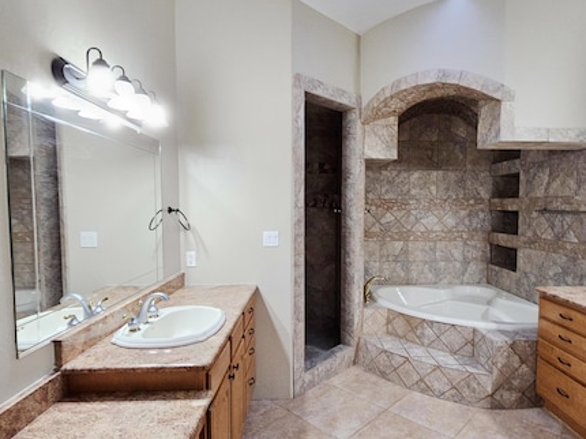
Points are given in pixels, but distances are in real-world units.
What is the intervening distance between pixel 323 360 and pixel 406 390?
0.69 m

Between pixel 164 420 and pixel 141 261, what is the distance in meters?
1.08

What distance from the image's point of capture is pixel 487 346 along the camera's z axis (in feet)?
7.75

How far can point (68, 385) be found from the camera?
1.26 metres

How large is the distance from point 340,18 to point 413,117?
5.43 feet

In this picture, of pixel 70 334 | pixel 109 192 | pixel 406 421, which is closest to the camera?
pixel 70 334

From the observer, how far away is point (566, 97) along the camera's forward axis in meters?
2.27

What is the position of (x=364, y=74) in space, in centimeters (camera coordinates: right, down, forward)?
(63, -124, 290)

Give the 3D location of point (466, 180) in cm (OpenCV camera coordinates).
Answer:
(205, -45, 384)

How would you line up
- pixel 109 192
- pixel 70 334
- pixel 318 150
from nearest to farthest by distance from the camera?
pixel 70 334, pixel 109 192, pixel 318 150

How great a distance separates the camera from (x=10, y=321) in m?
1.08

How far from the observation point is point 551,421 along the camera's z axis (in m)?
2.11

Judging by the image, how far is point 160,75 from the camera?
2240mm

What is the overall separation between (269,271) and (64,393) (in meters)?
1.41

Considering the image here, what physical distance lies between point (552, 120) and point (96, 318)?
118 inches

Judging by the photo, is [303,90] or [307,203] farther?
[307,203]

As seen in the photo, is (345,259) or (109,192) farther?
(345,259)

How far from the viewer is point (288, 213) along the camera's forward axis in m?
2.47

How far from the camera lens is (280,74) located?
96.3 inches

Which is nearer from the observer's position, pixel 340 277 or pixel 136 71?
pixel 136 71

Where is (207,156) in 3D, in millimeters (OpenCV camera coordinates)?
(-581, -444, 2476)

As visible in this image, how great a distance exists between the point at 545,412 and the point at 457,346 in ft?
2.22

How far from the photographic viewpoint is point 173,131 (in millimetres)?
2450
